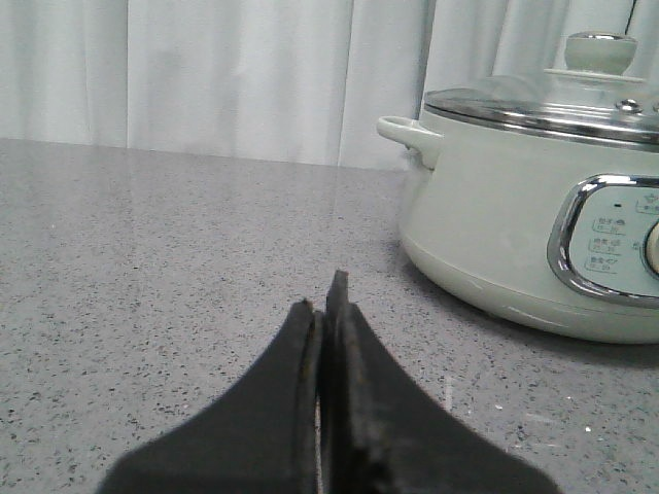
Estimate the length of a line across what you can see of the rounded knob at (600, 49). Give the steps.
True span ~ 2.6 cm
Edge pixels: (599, 72), (601, 32)
Span in pixels = sqrt((601 - 599)**2 + (72 - 32)**2) = 40 px
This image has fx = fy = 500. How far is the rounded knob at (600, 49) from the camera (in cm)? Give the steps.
Depth = focal length * true span / span in pixels = 500 * 2.6 / 40 = 32.5 cm
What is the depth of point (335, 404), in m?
0.096
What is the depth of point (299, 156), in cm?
78.0
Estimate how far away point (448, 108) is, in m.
0.342
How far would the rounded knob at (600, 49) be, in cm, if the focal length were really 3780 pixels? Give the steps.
Depth = focal length * true span / span in pixels = 3780 * 2.6 / 40 = 245.7 cm
